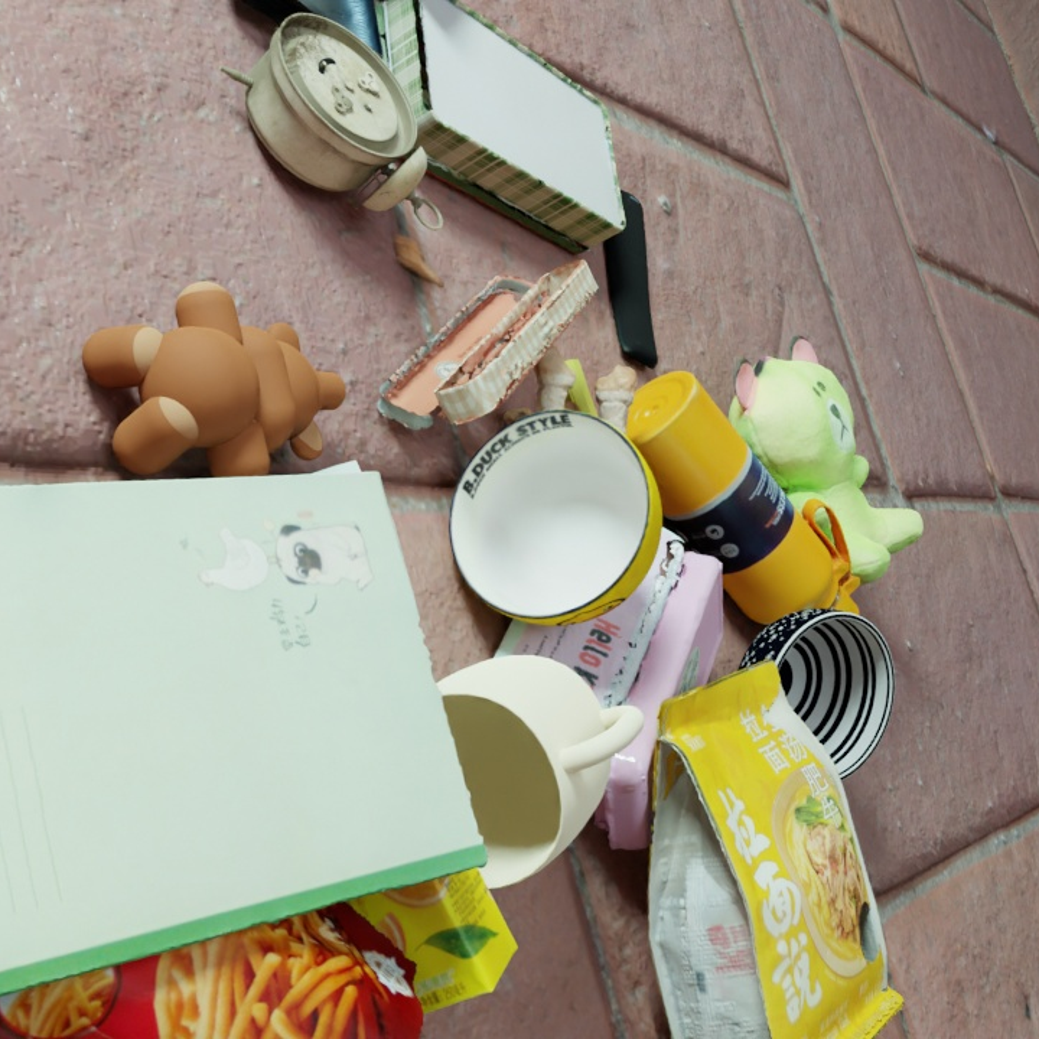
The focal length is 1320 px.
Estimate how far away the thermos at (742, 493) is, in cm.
93.0
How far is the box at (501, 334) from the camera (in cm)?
77.5
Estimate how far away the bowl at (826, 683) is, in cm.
91.5
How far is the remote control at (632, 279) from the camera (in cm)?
99.5
